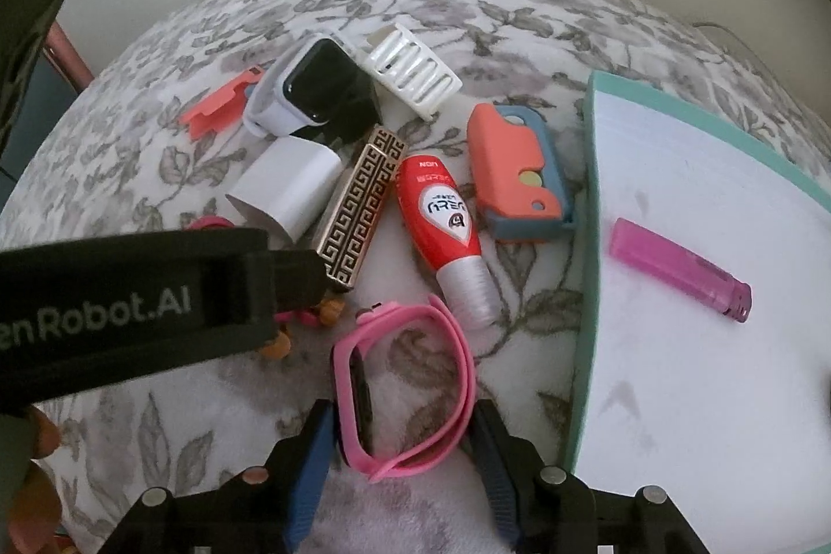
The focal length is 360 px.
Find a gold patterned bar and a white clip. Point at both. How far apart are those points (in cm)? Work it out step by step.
Gold patterned bar: pixel (359, 208), depth: about 14.3 cm
White clip: pixel (411, 67), depth: about 14.6 cm
Offset across the image: about 8.2 cm
Depth offset = 14.6 - 14.3 = 0.3 cm
Straight-line distance = sqrt(offset across the image^2 + depth offset^2) = sqrt(8.2^2 + 0.3^2) = 8.2 cm
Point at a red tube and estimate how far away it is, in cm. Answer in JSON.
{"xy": [446, 214], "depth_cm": 13.2}
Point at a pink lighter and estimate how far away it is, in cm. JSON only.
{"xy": [680, 269], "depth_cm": 11.7}
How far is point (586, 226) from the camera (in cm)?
13.7
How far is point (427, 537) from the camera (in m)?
0.113
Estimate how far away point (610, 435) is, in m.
0.112
